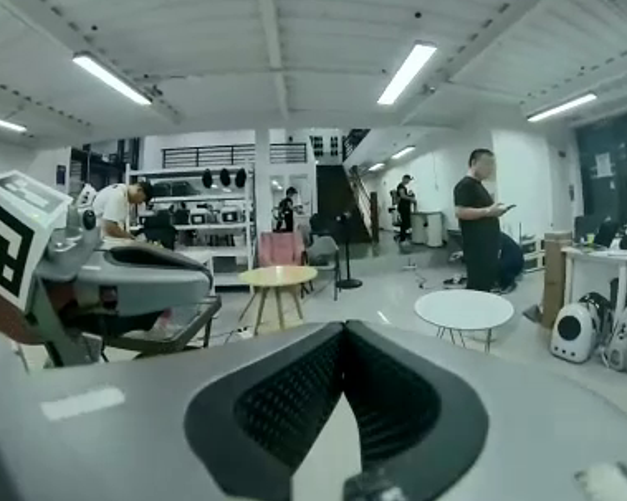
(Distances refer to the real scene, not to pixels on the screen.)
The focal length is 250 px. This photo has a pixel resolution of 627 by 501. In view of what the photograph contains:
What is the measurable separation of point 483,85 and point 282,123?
3238mm

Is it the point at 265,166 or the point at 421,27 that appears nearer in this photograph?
the point at 421,27

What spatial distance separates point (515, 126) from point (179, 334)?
16.333 ft

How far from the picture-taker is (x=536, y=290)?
8.235 feet

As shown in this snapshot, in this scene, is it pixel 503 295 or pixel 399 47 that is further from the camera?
pixel 503 295

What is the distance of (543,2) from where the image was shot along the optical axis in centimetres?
75.6

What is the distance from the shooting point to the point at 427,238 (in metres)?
4.981

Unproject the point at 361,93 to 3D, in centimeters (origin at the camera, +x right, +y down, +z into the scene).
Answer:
(66.5, -226.2, 309.1)

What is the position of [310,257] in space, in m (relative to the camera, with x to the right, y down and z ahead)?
(-0.049, 0.096, 3.571)

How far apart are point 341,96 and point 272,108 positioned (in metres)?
1.190

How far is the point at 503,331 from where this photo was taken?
188.7cm

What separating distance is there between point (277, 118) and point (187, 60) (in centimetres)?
187.8

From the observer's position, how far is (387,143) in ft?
14.091

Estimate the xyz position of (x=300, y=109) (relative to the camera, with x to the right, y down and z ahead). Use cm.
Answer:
(-26.7, -232.6, 373.8)

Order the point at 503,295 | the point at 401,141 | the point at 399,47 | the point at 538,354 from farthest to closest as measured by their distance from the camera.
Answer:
the point at 401,141
the point at 503,295
the point at 399,47
the point at 538,354

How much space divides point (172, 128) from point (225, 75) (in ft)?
7.320

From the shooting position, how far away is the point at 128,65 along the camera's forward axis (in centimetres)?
207.0

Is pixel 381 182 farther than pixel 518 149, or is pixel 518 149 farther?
pixel 381 182

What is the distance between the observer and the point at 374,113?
148.79 inches

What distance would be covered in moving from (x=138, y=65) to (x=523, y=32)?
13.876ft

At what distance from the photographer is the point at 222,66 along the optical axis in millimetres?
2366

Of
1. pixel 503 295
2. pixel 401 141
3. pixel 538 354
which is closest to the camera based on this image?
pixel 538 354

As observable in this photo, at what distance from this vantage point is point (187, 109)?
353.6cm
